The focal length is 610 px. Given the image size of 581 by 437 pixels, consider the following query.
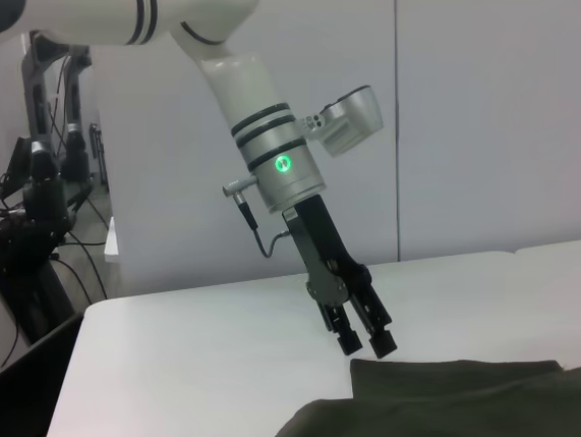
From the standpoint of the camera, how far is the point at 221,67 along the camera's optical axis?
53.3 centimetres

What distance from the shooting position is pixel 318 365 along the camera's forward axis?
0.607 m

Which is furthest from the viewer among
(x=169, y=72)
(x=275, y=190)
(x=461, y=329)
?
(x=169, y=72)

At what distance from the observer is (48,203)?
4.946 feet

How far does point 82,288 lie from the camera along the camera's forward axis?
1956 millimetres

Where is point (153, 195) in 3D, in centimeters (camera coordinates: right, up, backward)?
(-18.7, 3.2, -83.9)

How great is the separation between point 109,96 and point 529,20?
57.2 cm

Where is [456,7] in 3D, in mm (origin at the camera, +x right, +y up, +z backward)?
(220, 280, -831)

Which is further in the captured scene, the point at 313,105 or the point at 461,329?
the point at 313,105

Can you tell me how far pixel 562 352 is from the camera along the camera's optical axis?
598mm

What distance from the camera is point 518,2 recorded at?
0.844m

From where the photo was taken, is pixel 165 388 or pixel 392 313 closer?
pixel 165 388

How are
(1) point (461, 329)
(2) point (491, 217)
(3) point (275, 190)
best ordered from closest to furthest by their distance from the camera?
(3) point (275, 190), (1) point (461, 329), (2) point (491, 217)

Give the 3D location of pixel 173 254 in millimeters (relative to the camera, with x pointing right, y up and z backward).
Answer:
(-165, -50, -866)

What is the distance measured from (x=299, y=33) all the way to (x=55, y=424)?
0.542 meters

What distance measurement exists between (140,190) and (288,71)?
255 mm

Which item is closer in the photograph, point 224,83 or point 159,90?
point 224,83

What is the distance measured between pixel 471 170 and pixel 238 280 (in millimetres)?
374

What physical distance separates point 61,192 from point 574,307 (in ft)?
4.035

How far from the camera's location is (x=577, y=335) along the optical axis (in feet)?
2.075

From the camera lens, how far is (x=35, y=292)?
5.717 ft

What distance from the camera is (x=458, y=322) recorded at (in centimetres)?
68.3

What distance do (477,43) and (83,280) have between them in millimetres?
1498
